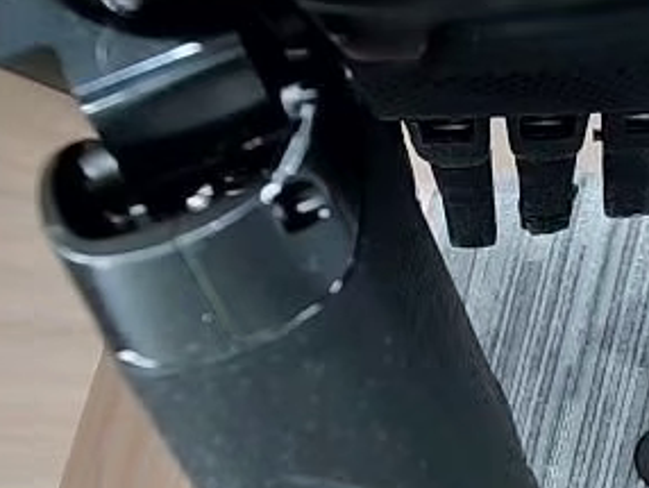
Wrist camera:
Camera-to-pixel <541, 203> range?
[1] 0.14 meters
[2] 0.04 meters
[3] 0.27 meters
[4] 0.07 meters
1
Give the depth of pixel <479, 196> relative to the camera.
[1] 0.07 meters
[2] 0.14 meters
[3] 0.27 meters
2
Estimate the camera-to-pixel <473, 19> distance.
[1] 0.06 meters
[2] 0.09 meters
1
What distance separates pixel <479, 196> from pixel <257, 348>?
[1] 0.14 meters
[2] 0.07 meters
2
